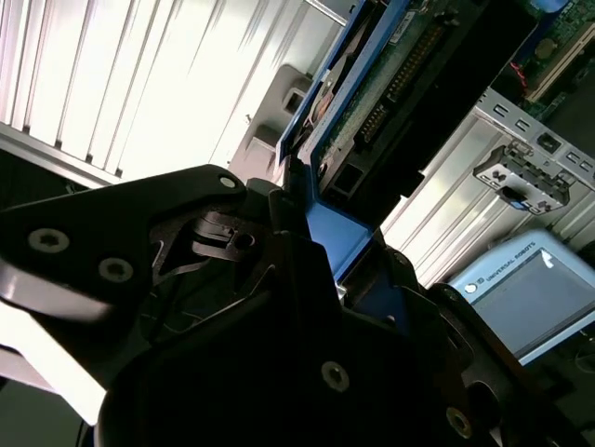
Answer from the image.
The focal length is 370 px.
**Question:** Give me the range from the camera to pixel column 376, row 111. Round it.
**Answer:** 12 cm.

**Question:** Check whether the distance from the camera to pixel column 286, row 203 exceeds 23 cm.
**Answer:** Nope.

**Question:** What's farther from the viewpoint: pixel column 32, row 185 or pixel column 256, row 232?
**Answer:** Pixel column 32, row 185.

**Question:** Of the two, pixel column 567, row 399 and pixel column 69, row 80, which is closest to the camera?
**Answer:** Pixel column 69, row 80.

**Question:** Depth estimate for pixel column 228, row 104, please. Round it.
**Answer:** 44 cm.

